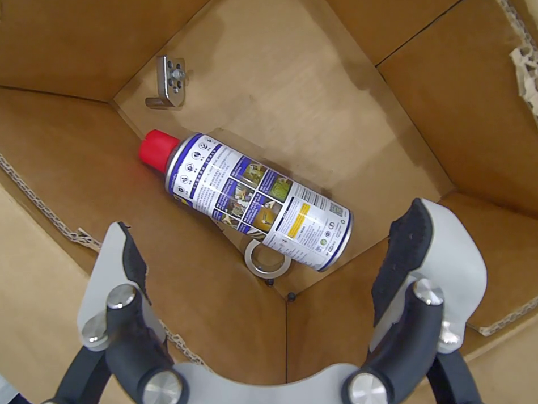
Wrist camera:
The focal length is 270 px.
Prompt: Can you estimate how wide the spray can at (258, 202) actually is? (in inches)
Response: 2.3 in.

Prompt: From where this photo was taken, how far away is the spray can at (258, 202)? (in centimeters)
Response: 21.7 cm.

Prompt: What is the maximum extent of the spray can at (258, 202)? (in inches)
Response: 7.6 in.

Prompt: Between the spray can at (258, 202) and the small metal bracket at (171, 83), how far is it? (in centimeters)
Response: 13.5 cm.

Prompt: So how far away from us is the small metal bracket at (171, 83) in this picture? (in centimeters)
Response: 24.0 cm.

